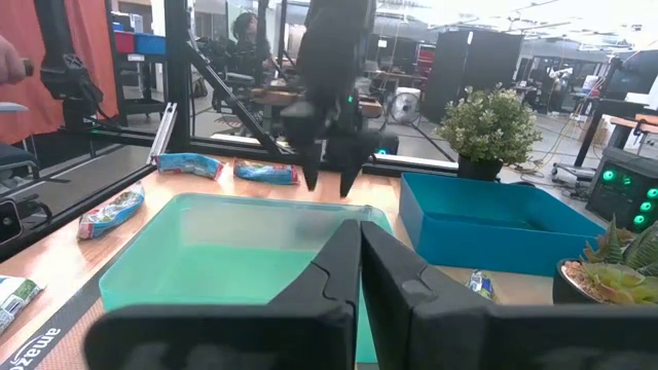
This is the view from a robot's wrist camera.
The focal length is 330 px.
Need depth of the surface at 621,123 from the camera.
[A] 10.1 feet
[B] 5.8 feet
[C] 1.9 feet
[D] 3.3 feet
A
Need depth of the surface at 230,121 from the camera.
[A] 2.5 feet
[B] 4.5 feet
A
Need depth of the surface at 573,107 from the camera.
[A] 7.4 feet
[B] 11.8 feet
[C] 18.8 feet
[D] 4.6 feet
B
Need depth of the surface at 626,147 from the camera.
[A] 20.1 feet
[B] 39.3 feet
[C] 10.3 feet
C
